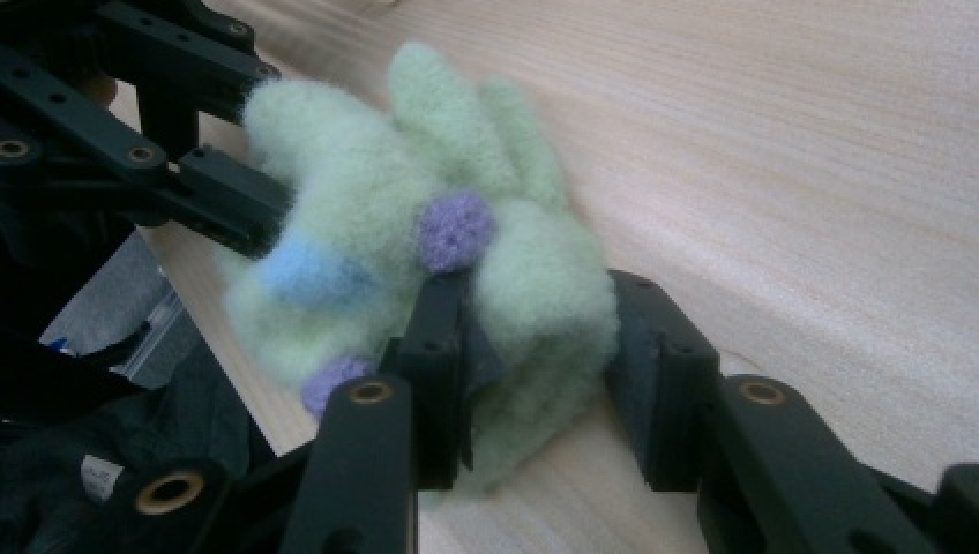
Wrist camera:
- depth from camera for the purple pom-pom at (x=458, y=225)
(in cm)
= 9
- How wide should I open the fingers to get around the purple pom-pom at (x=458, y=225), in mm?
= 13
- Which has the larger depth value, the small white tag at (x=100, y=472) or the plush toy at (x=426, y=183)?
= small white tag
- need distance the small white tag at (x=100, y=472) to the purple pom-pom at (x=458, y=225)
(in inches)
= 13
